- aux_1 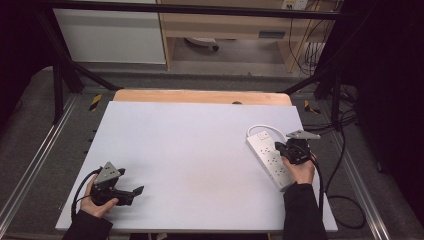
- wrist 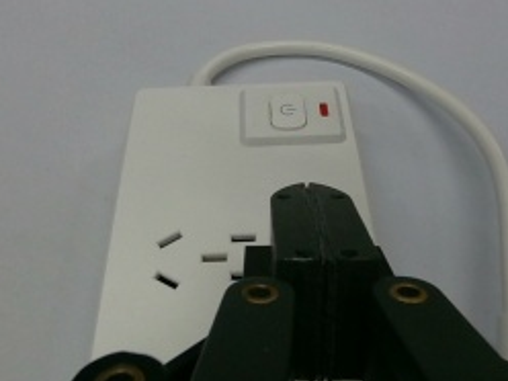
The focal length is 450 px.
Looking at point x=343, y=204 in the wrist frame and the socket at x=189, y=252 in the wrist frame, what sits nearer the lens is point x=343, y=204 in the wrist frame.
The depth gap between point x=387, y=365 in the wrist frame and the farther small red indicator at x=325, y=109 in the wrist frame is 0.106 metres.
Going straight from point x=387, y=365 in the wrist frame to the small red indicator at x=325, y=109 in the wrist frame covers 0.120 metres.
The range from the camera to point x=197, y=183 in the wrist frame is 0.156 metres.
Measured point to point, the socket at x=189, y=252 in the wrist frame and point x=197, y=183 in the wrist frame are 0.027 metres apart.
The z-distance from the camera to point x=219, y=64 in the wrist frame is 0.216 metres.
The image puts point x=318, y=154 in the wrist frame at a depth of 0.162 metres.
